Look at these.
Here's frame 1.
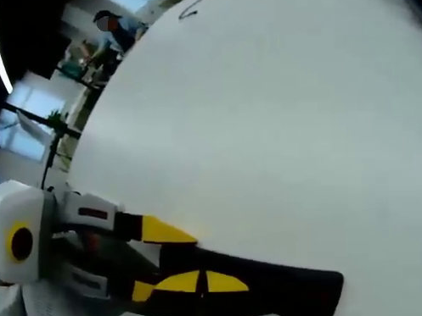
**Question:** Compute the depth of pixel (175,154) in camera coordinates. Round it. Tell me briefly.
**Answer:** Maybe 0.21 m.

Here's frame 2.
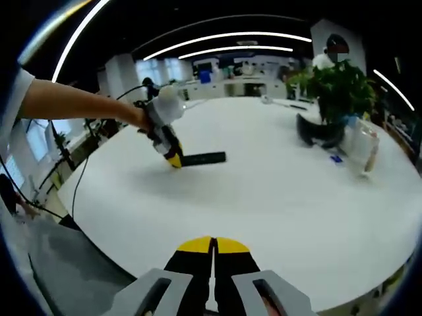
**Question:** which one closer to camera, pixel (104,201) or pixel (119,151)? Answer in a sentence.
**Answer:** Pixel (104,201) is closer to the camera.

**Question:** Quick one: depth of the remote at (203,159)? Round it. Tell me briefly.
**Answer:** Estimated at 0.36 m.

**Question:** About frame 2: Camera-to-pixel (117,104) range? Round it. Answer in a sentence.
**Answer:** It's 0.22 m away.

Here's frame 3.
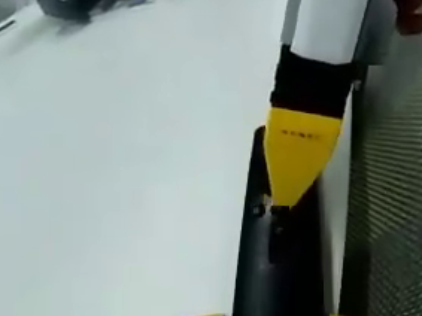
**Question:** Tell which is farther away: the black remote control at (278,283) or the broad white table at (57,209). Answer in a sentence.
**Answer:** The broad white table is the farther one.

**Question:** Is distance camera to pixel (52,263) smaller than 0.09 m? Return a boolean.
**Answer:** False

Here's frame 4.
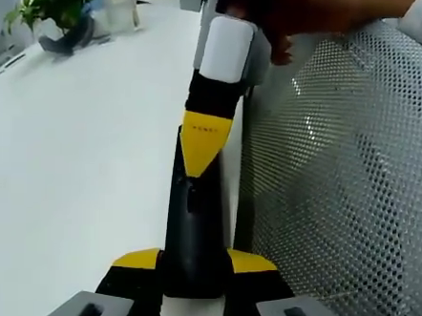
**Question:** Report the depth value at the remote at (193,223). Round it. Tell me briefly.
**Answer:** 0.11 m from the camera.

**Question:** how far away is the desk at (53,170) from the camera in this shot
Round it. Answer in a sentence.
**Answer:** The desk at (53,170) sits about 0.16 m away.

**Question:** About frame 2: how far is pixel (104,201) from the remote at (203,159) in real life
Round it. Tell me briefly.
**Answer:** Straight line: 0.31 m.

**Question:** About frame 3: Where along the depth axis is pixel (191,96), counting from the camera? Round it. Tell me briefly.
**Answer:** 0.26 m or so.

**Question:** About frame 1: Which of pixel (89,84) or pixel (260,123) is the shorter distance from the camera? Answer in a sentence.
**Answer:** Pixel (260,123) is closer.

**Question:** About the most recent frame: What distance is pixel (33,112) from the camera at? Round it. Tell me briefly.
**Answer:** 0.23 m.

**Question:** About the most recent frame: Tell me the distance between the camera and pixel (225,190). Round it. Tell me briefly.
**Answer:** About 0.16 m.

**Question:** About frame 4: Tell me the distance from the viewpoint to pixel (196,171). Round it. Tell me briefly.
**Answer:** Approximately 0.12 m.

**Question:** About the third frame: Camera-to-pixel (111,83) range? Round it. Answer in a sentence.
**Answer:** It's 0.30 m away.

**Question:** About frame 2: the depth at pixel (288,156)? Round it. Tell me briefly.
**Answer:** Somewhere near 0.34 m.

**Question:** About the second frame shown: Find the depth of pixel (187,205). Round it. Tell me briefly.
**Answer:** Somewhere near 0.27 m.

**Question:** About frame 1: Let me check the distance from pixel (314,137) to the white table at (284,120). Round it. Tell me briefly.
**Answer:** Around 0.03 m.

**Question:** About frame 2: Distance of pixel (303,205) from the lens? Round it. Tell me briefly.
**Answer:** Close to 0.22 m.

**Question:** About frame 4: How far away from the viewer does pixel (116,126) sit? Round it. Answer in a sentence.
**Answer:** It's roughly 0.21 m from the lens.

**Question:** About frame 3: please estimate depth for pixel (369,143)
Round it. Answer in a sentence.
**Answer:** The camera is 0.19 m from pixel (369,143).

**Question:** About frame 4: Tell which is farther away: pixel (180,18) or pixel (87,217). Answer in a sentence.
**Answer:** I'd go with pixel (180,18).

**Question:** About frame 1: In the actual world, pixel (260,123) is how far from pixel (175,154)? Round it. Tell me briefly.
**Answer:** Looks like 0.11 m.

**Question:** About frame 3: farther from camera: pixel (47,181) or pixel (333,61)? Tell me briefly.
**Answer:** Probably pixel (47,181).

